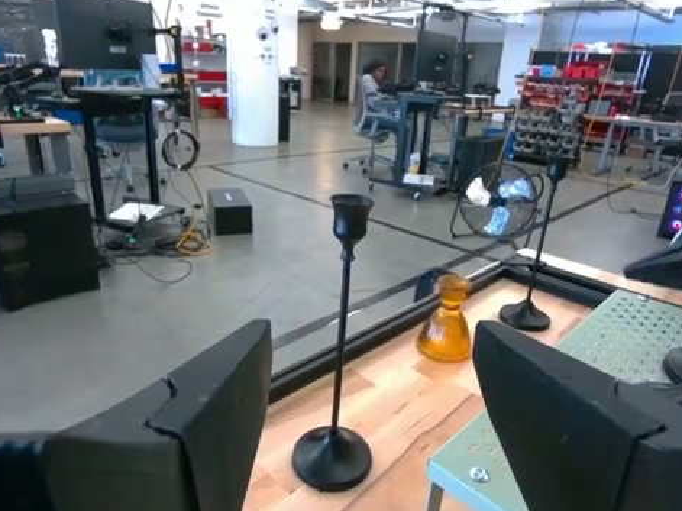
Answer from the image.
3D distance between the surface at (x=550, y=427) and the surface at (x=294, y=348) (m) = 2.08
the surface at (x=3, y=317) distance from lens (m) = 2.26
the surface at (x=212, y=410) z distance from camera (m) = 0.07
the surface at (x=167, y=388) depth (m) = 0.07
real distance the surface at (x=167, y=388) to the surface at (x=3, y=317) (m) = 2.75
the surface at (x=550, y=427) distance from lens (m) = 0.08
